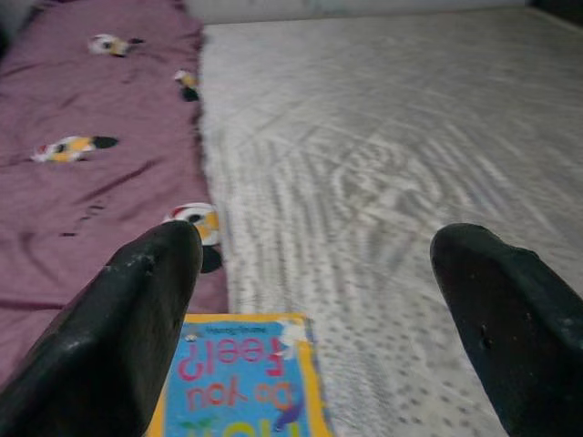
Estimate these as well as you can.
Any blue-and-yellow picture book in view? (yes/no)
Yes

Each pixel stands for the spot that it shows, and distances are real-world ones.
What's the as-the-crow-flies distance from the spot at (109, 54) to the spot at (134, 194)? A rough figure will do.
Close to 593 mm.

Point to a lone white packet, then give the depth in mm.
I can't spot any lone white packet.

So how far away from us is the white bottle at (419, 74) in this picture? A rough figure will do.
There isn't a white bottle in this view.

